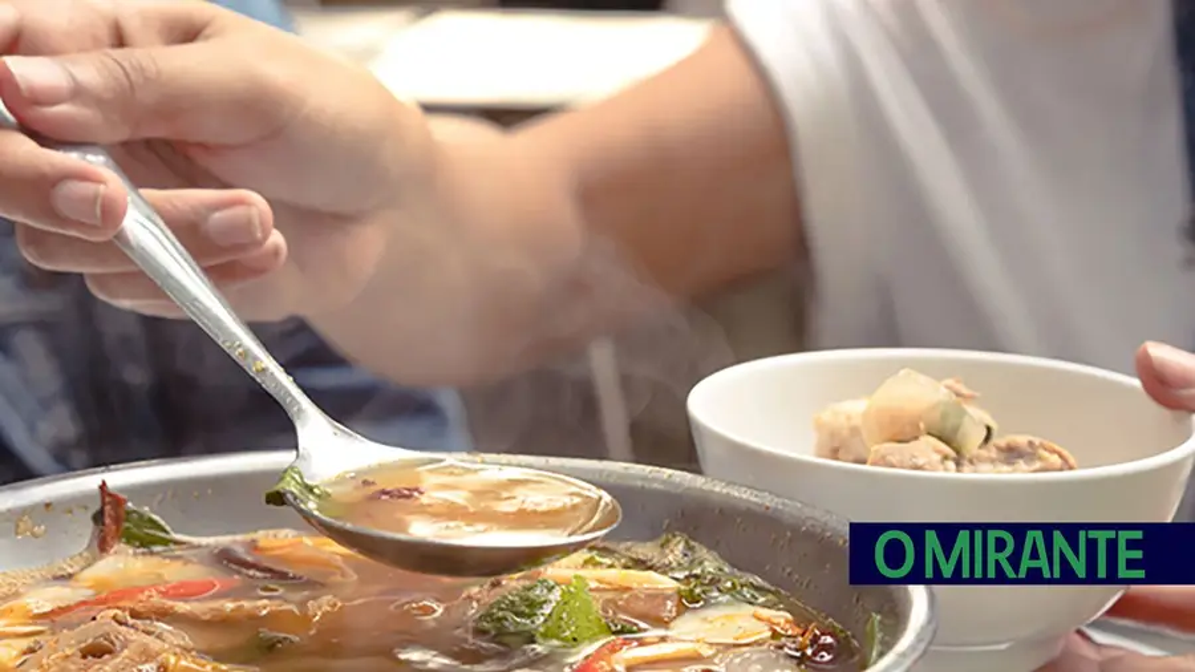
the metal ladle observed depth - 47 cm.
